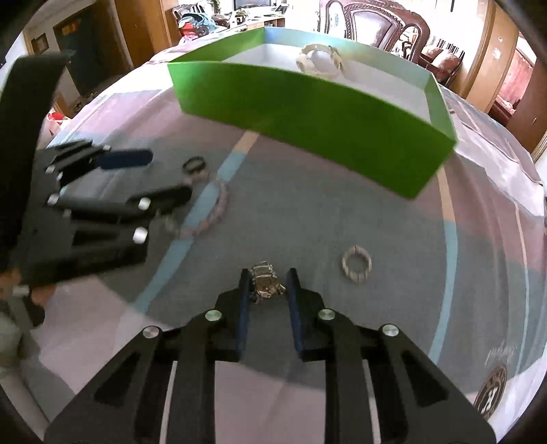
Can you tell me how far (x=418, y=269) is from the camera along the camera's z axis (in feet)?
0.418

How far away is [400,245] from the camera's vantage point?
13.8cm

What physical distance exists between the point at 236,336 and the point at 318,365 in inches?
2.71

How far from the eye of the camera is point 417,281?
12.3cm

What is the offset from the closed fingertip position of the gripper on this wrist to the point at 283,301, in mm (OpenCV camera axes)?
(7, 12, -6)

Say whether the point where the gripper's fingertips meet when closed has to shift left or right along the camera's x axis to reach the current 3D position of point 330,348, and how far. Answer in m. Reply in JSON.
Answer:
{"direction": "right", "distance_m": 0.020}

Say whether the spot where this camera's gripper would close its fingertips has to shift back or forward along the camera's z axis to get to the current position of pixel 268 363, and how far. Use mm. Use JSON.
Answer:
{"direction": "back", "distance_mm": 24}

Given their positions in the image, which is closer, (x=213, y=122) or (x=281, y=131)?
(x=281, y=131)

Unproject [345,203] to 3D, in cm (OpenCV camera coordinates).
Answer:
(5.8, -1.5, 15.5)

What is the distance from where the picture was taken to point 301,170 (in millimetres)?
171

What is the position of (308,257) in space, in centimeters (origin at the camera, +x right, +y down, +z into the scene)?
(2.5, 2.3, 13.6)

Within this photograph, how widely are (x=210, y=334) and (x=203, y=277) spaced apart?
66mm

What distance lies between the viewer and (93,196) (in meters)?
0.166

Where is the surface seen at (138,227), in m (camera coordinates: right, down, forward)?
(-0.069, 0.002, 0.094)

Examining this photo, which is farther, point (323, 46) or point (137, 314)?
point (323, 46)

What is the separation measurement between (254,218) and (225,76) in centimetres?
12.6

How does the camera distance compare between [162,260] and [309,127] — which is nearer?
[162,260]

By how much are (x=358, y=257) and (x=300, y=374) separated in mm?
86

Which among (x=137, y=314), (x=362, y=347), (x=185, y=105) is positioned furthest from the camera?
(x=185, y=105)

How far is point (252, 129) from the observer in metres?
0.192

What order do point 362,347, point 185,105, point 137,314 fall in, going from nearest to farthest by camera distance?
point 362,347, point 137,314, point 185,105

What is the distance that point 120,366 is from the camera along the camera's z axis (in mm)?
44

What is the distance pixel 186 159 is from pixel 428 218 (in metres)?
0.227

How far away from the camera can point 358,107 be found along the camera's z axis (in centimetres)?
11.7

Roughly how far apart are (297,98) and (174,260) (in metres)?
0.148

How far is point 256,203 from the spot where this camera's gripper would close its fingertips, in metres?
0.059

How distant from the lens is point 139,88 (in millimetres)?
290
